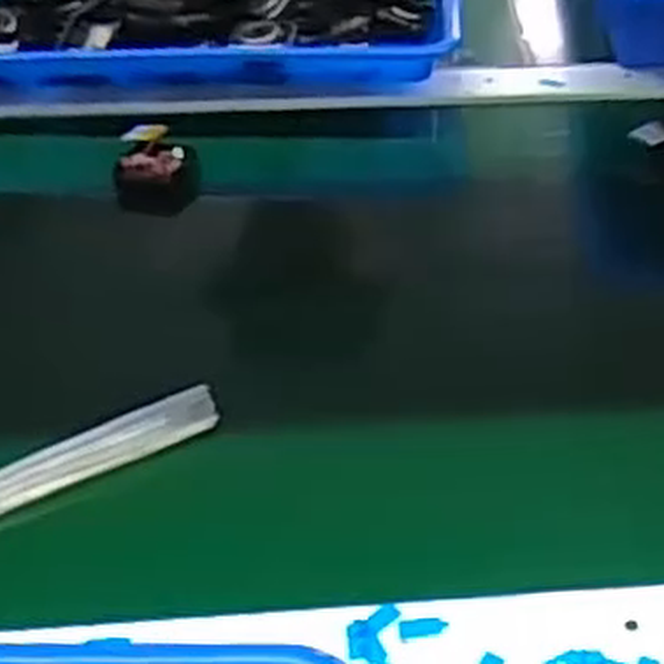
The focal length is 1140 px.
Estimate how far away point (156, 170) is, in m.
0.62
